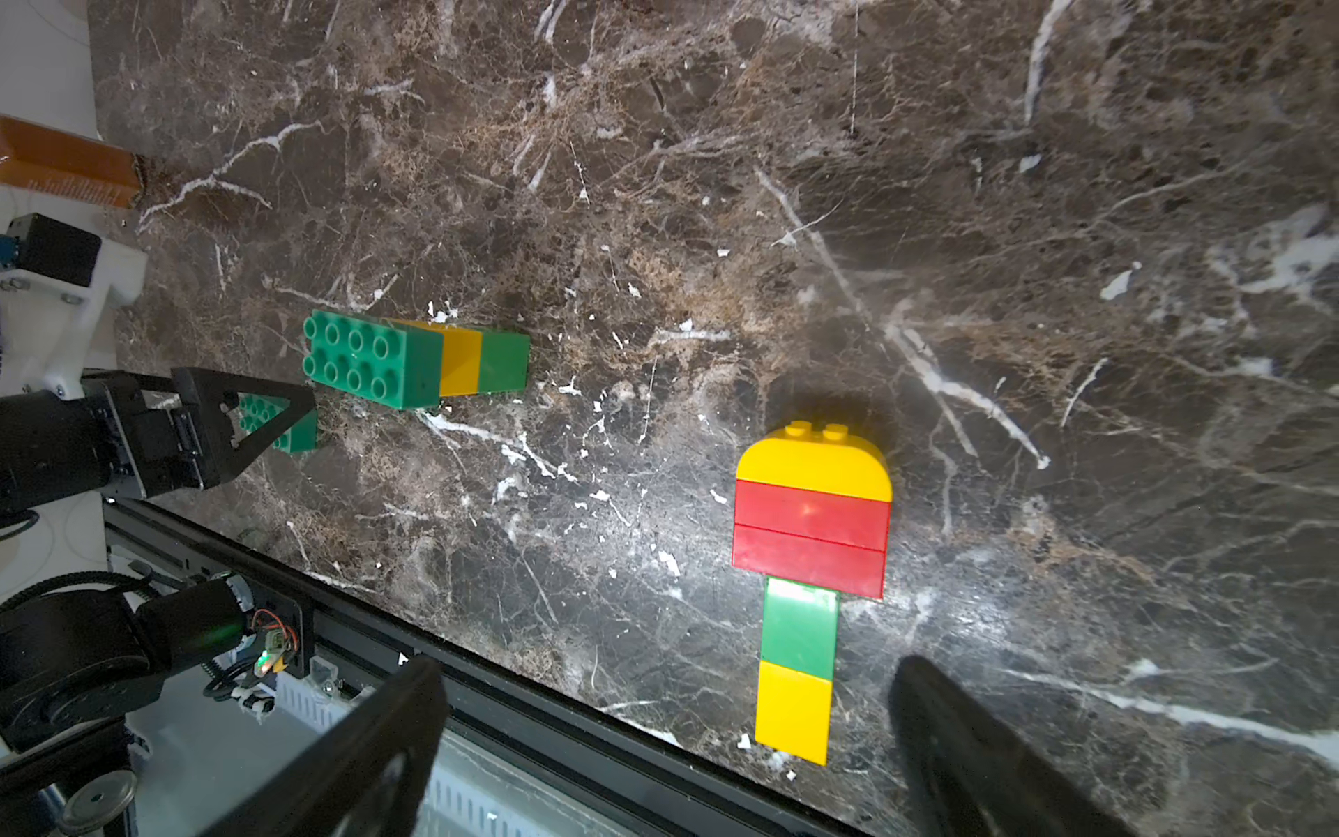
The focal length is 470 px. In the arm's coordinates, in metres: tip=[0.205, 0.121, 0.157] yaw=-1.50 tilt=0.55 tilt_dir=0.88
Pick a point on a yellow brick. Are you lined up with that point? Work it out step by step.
Yellow brick: pixel (792, 692)
Spot straight below the gripper: (782, 517)
Error right in the image: about 0.007 m
Error up in the image: about -0.075 m
Image right, in the arm's axes = (cos(yaw), sin(yaw)) = (cos(-1.50), sin(-1.50)) = (0.071, -0.997)
Image up, in the arm's axes = (-sin(yaw), cos(yaw)) = (0.997, 0.071)
Move = error right * image right + error up * image up = 0.007 * (0.071, -0.997) + (-0.075) * (0.997, 0.071) = (-0.074, -0.012) m
Goal = tip + move = (0.205, 0.121) + (-0.074, -0.012) = (0.131, 0.109) m
Length of the move = sqrt((-0.074)^2 + (-0.012)^2) = 0.075 m
Lined up (within 0.02 m)? 0.075 >= 0.02, so no
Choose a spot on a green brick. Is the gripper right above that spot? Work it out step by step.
Green brick: pixel (374, 358)
Spot straight below the gripper: (782, 517)
Error right in the image: about -0.163 m
Error up in the image: about 0.063 m
Image right, in the arm's axes = (cos(yaw), sin(yaw)) = (cos(-1.50), sin(-1.50)) = (0.071, -0.997)
Image up, in the arm's axes = (-sin(yaw), cos(yaw)) = (0.997, 0.071)
Move = error right * image right + error up * image up = -0.163 * (0.071, -0.997) + 0.063 * (0.997, 0.071) = (0.051, 0.167) m
Goal = tip + move = (0.205, 0.121) + (0.051, 0.167) = (0.256, 0.288) m
Length of the move = sqrt(0.051^2 + 0.167^2) = 0.175 m
Lined up (within 0.02 m)? 0.175 >= 0.02, so no
